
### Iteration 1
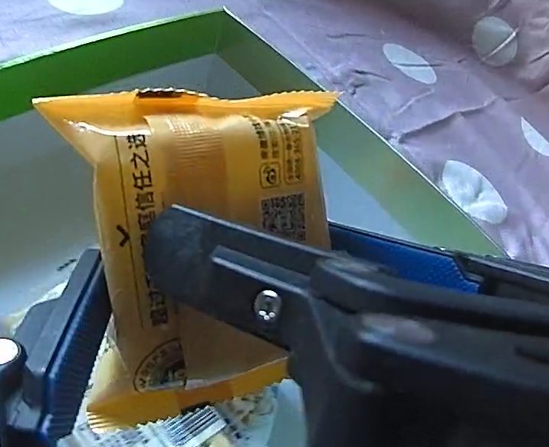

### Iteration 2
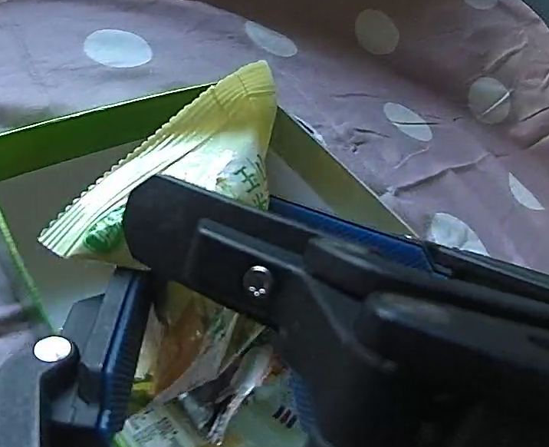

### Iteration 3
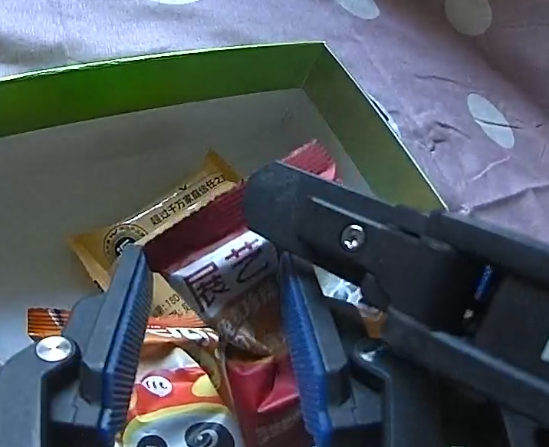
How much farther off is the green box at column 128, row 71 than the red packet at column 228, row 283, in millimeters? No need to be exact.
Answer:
66
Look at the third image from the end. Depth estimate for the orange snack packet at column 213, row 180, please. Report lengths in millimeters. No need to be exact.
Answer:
101
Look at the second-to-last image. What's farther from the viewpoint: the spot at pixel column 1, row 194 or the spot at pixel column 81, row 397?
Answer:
spot at pixel column 1, row 194
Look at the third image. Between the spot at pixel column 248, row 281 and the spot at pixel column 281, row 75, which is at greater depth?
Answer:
spot at pixel column 281, row 75
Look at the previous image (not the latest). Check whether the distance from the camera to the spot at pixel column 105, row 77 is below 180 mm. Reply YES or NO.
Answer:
NO
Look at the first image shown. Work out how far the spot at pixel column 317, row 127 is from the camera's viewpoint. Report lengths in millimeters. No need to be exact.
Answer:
254
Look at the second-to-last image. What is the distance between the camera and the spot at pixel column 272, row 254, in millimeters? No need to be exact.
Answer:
72
